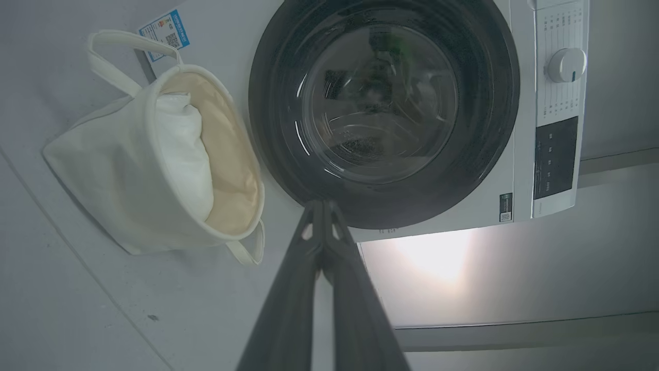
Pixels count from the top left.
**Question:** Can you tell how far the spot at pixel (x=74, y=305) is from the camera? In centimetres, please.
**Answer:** I'd estimate 37.6 cm.

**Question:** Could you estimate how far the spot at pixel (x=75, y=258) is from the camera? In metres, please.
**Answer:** Somewhere near 0.389 m.

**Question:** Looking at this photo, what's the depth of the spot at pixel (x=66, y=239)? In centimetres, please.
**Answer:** Its depth is about 38.1 cm.

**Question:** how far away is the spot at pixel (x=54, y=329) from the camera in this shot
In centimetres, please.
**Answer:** I'd estimate 34.6 cm.

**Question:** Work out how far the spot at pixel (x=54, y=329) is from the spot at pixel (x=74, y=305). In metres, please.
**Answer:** Estimated: 0.038 m.

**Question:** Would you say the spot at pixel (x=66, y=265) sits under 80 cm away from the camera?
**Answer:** yes

